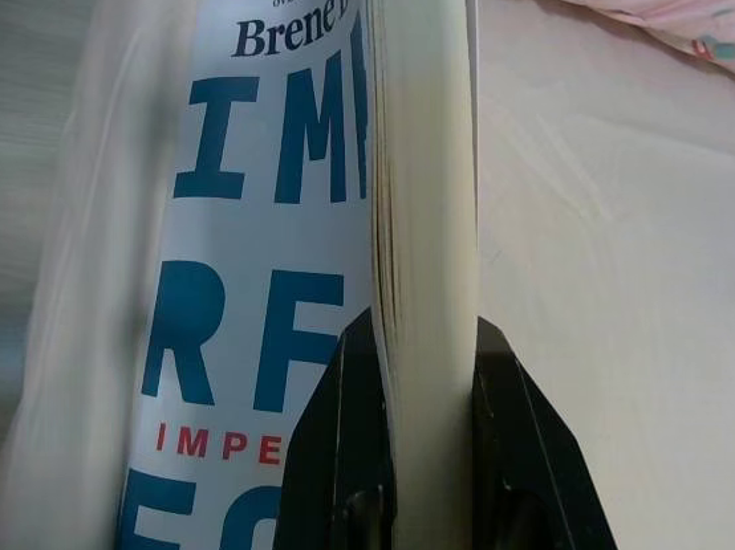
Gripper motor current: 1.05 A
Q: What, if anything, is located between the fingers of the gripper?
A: The gripper has a book between its fingers.
Q: What depth does the camera see the book @ 299,275 at?
A: 15.1 cm
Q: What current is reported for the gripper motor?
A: The reported gripper motor current is 1.05 A.
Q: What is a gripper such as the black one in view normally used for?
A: It is normally used for grasping and moving objects.
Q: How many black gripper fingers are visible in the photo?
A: Two fingers.
Q: In this image, which is closer: the surface at 346,97 or the surface at 462,328?
A: The surface at 462,328
